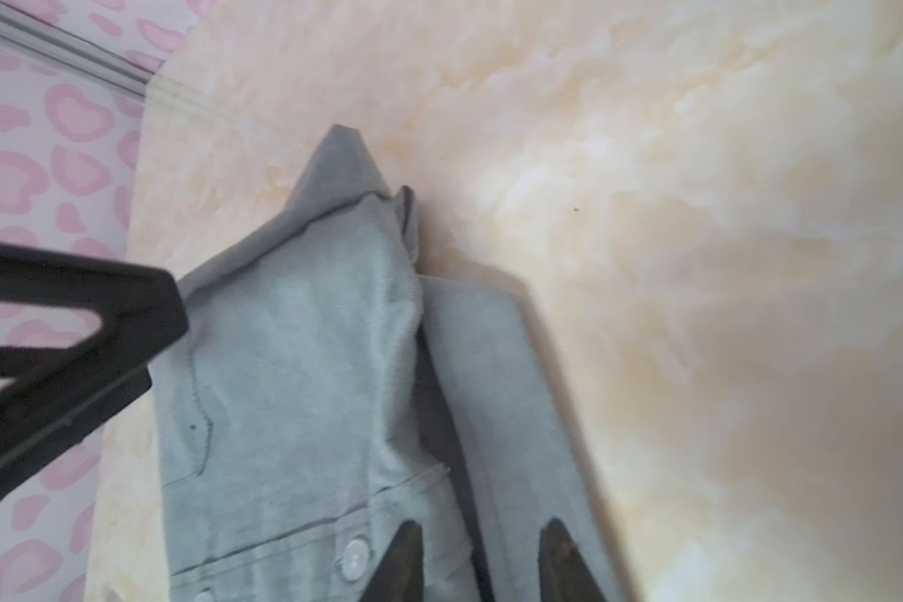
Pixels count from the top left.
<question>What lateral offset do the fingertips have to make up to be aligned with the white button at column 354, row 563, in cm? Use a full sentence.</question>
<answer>Centering the tool tip on the white button at column 354, row 563 calls for a sideways translation of 4.2 centimeters to the left.</answer>
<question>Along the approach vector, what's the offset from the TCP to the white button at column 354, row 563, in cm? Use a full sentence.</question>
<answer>The approach depth from the fingertips to the white button at column 354, row 563 is about 3.6 centimeters.</answer>
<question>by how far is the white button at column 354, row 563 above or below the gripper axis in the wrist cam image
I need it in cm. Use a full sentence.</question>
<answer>On the wrist cam picture, the white button at column 354, row 563 is away from where the fingers aim, vertically, by 5.9 centimeters down.</answer>
